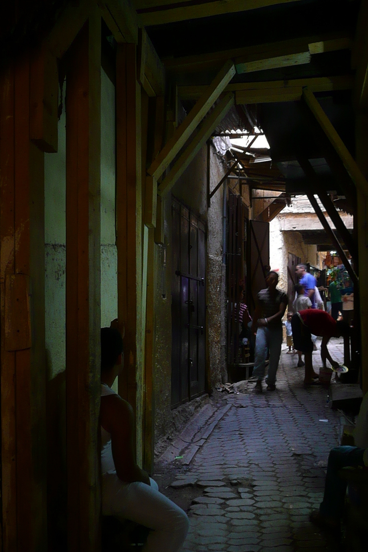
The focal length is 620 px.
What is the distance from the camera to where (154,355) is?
5.43m

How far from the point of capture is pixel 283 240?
20358 mm

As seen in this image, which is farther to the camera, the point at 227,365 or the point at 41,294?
the point at 227,365

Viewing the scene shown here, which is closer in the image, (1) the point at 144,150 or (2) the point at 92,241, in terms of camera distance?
(2) the point at 92,241

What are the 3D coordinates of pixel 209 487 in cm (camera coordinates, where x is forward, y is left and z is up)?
(532, -22, -187)

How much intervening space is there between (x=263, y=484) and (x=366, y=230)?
250 centimetres

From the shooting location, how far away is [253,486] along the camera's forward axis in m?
5.36

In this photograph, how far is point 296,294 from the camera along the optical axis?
47.8 ft

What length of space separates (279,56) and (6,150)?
133 inches

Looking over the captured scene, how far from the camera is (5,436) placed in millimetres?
2333

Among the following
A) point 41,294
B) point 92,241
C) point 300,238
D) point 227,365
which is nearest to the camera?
point 41,294

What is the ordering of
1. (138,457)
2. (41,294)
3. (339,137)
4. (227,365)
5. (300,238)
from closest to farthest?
(41,294) < (138,457) < (339,137) < (227,365) < (300,238)

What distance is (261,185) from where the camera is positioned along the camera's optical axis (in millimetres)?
14920

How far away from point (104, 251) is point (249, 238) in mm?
10361

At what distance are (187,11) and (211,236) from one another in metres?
6.01

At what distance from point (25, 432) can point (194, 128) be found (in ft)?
11.8

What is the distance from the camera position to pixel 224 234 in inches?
464

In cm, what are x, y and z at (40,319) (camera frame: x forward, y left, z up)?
(248, 58, -18)

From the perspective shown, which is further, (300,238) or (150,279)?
(300,238)

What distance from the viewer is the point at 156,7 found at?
4.41m

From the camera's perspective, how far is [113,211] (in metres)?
4.83

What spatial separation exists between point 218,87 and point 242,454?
12.1 ft

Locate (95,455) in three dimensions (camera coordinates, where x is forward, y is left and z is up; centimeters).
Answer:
(289, 42, -86)
